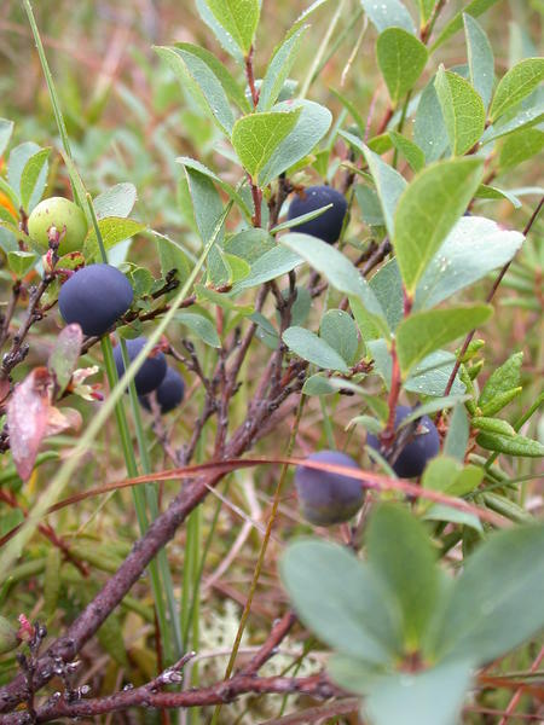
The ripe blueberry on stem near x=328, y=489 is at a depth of 128 millimeters.
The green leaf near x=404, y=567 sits 110 millimeters from the camera.
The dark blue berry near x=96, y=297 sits 147 millimeters from the camera.
